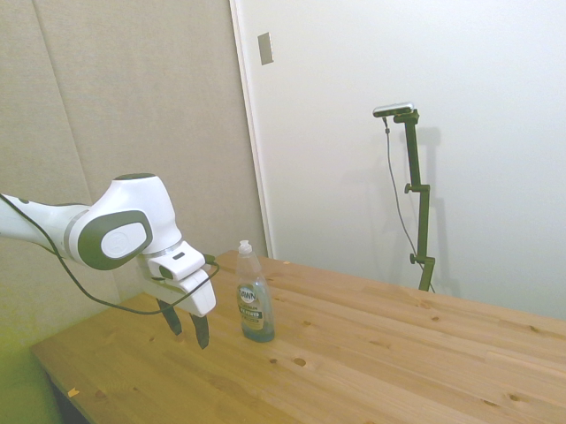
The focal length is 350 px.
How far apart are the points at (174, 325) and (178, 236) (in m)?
0.220
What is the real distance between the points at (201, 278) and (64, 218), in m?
0.235
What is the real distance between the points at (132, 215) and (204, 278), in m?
0.160
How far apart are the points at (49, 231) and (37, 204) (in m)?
0.047
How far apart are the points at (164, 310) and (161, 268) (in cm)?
16.4
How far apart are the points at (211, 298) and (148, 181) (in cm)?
22.6
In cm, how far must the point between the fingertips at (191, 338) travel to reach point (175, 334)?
4.1
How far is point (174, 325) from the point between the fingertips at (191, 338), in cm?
4.6
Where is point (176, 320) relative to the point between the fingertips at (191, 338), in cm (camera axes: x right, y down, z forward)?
-3.5, -3.3, 1.6
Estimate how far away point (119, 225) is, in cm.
51.8
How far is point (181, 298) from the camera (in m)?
0.623
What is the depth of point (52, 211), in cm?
56.5
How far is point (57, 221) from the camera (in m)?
0.559
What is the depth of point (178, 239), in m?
0.619
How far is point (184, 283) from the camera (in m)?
0.582
